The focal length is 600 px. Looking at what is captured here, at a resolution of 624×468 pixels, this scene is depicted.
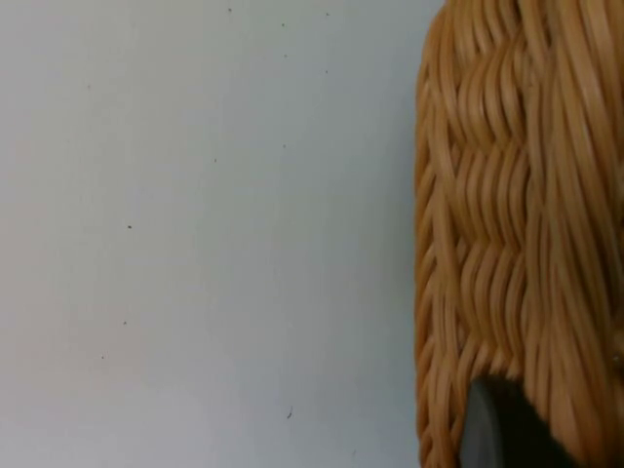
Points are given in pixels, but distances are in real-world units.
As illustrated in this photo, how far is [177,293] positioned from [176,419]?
0.154 feet

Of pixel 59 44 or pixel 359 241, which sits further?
pixel 359 241

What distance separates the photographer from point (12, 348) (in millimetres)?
190

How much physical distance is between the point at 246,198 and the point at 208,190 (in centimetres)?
1.7

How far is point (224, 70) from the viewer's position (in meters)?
0.231

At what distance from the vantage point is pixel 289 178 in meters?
0.250

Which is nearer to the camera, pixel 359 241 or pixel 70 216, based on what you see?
pixel 70 216

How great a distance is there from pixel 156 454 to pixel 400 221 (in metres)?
0.148

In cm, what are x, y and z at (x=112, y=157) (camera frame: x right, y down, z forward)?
(-7.0, -3.0, 20.7)

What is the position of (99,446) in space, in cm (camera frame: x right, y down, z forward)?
(-7.4, 6.9, 20.7)

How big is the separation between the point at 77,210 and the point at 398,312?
0.156 meters

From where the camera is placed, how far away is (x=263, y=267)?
0.245 metres

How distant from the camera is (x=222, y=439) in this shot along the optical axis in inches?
9.27

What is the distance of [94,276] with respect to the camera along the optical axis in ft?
0.672

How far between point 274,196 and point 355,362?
88mm

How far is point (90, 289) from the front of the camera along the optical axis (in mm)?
204

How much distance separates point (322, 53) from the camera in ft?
0.843

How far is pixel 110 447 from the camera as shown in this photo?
0.209 meters

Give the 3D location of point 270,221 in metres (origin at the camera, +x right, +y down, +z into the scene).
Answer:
(-0.019, -0.009, 0.246)

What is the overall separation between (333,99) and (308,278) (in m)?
0.079
